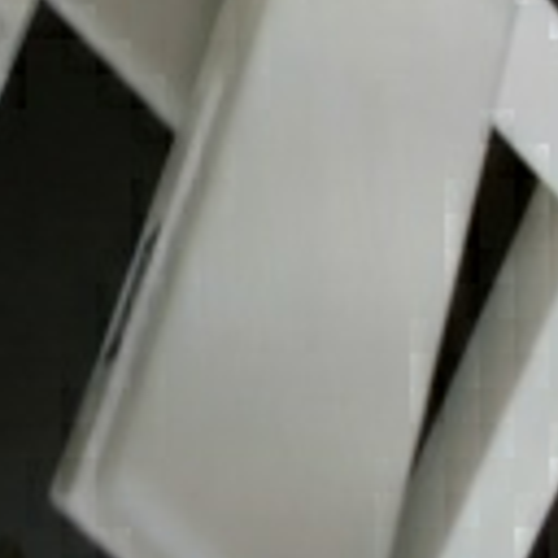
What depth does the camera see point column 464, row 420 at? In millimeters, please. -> about 199 mm
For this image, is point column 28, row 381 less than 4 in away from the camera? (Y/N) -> N
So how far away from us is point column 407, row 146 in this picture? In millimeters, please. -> about 91 mm
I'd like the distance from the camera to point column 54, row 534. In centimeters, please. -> about 21.5 cm
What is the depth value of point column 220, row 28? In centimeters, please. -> about 17.8 cm
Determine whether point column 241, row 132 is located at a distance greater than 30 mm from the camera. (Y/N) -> Y
